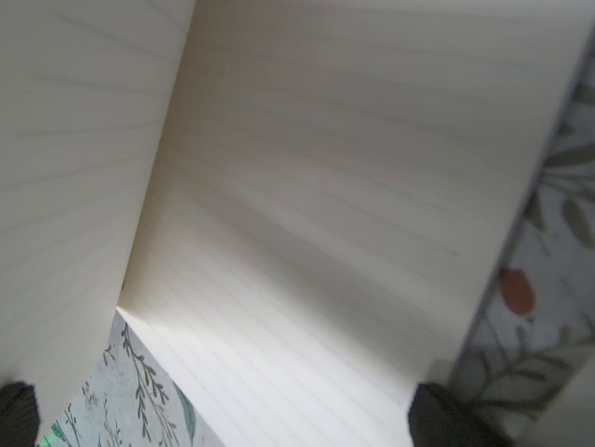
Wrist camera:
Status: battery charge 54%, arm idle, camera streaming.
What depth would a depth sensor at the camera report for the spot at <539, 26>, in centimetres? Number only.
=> 9.0
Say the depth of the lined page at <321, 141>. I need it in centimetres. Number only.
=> 12.3
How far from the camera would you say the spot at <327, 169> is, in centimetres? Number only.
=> 12.3
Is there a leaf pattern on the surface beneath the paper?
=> Yes, the surface beneath the paper has a leaf pattern.
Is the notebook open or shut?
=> It is open.
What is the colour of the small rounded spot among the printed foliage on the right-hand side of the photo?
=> The small rounded spot is reddish-orange.
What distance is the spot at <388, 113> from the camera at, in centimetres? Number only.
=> 11.0
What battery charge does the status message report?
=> 54%
